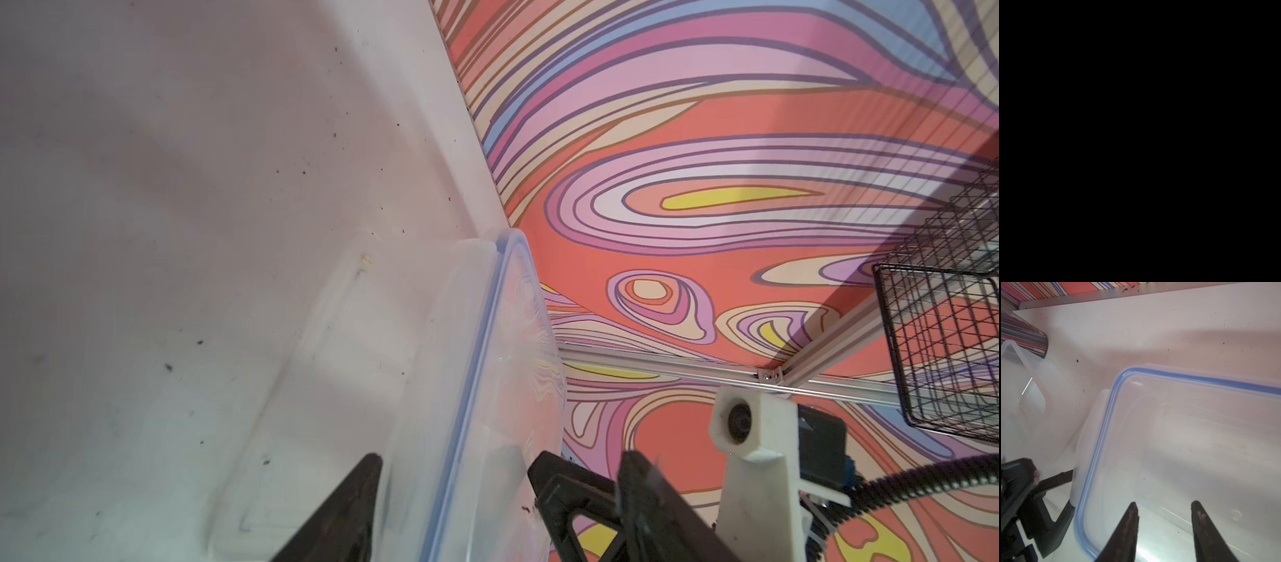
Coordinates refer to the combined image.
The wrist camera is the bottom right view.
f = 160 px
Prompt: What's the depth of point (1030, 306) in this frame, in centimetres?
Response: 45.5

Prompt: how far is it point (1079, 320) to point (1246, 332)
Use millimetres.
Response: 305

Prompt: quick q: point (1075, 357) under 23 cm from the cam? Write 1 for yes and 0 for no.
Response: 0

